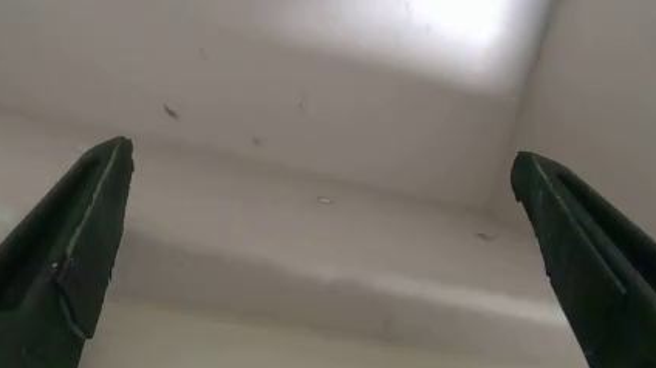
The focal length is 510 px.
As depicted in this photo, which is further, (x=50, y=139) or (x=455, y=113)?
(x=455, y=113)

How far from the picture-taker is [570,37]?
257 millimetres

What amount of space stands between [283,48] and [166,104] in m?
0.066

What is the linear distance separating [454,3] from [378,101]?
0.209 ft

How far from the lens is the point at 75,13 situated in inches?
8.89

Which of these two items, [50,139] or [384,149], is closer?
[50,139]

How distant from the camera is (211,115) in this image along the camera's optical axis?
0.833 ft

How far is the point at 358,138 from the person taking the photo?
0.903 feet

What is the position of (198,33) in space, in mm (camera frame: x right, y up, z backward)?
(-64, 74, -243)

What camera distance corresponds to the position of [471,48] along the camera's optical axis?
0.276m

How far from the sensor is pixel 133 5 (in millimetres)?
232

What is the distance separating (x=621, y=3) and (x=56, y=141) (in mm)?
253

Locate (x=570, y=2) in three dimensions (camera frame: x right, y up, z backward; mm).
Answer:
(121, 91, -261)

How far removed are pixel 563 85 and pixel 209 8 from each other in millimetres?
177

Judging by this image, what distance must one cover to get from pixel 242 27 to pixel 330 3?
4.6 centimetres

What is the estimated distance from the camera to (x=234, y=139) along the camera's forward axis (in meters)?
0.258

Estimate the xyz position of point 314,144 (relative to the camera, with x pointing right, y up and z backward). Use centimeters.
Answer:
(-0.8, 2.1, -27.0)

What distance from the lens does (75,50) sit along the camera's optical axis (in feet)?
0.754

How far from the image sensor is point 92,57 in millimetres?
233

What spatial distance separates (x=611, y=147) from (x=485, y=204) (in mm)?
89
